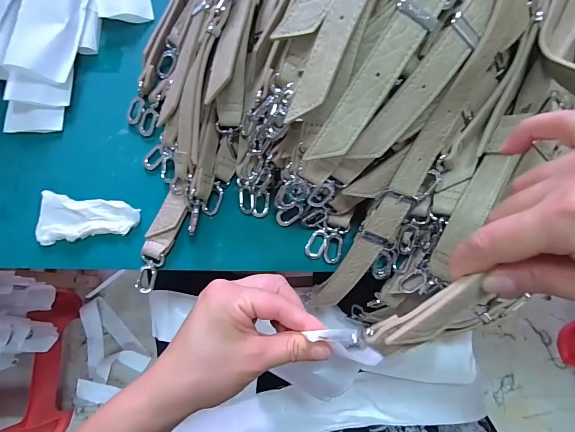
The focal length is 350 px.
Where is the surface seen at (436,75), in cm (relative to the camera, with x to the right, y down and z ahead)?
(10.0, -9.5, 23.4)

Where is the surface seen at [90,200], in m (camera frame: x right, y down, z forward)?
(-0.195, -0.016, 0.342)

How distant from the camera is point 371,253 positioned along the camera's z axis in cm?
31.1

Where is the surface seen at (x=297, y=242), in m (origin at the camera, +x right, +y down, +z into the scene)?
(0.010, 0.026, 0.338)

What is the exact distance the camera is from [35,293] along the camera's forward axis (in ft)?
2.236

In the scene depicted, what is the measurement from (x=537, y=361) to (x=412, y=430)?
3.023 feet

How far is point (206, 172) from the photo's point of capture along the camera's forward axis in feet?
1.053

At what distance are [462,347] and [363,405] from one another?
132 mm

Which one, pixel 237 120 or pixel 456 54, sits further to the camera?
pixel 237 120

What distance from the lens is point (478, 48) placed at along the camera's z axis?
9.08 inches

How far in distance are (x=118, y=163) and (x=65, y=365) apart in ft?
3.068

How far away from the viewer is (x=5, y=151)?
0.355 meters

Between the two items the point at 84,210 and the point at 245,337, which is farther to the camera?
the point at 84,210

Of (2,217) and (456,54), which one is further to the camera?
(2,217)

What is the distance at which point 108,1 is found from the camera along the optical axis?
382mm

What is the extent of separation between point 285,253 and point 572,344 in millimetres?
1111

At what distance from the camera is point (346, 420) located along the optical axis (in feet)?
1.163

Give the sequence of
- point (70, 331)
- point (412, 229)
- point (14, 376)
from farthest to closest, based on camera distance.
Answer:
point (14, 376), point (70, 331), point (412, 229)

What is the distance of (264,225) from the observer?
0.341 meters

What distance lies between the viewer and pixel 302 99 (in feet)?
0.769

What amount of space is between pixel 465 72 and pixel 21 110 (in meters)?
0.416

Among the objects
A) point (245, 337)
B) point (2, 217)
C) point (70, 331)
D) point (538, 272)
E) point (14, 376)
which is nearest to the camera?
point (538, 272)

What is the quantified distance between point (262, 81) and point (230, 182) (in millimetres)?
106
